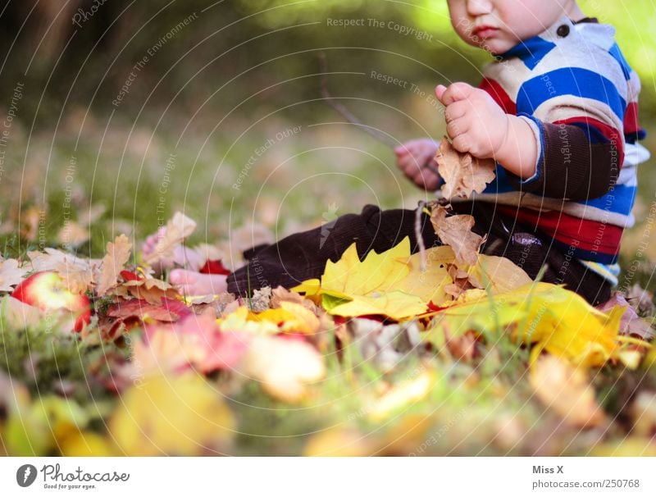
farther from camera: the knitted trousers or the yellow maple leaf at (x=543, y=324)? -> It's the knitted trousers.
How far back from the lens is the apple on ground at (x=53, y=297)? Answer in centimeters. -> I'd estimate 105.4 centimetres.
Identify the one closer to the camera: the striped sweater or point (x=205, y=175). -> The striped sweater, by the look of it.
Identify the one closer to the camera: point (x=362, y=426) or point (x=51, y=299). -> Pretty sure it's point (x=362, y=426).
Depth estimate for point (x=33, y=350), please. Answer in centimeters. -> Point (x=33, y=350) sits about 94.4 centimetres away.
